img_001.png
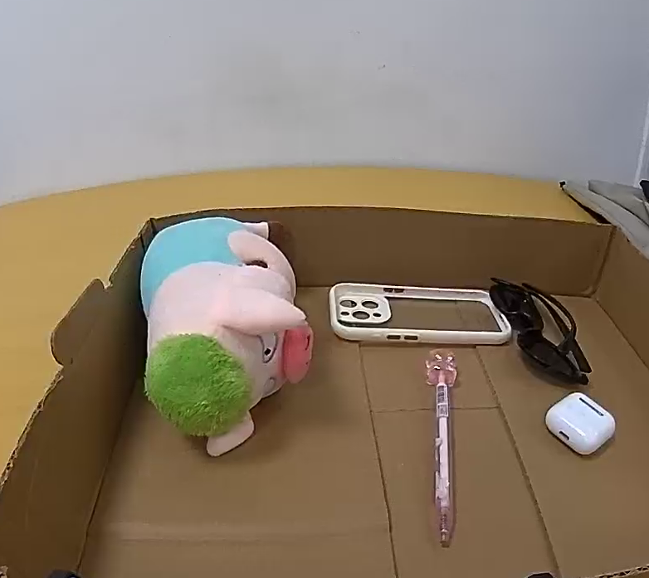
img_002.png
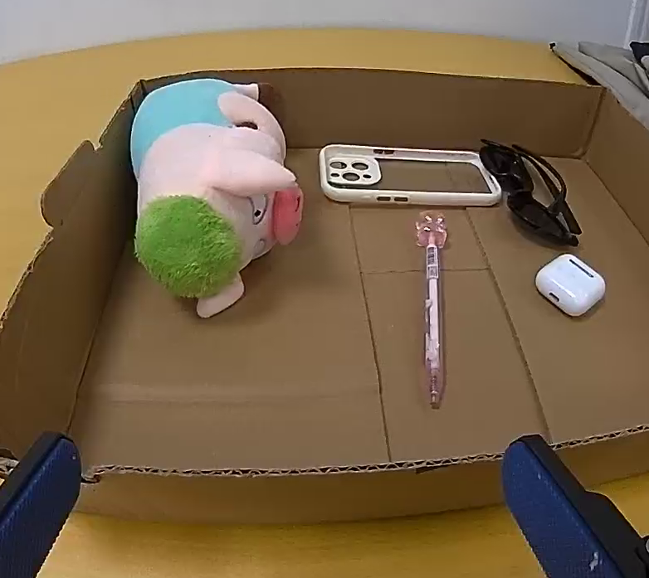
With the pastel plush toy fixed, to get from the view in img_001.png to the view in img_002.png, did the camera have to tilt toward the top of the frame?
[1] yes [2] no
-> 2
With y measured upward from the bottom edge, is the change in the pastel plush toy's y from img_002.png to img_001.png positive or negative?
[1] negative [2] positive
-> 1
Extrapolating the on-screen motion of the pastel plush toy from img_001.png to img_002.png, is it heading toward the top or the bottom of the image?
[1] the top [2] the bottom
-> 1
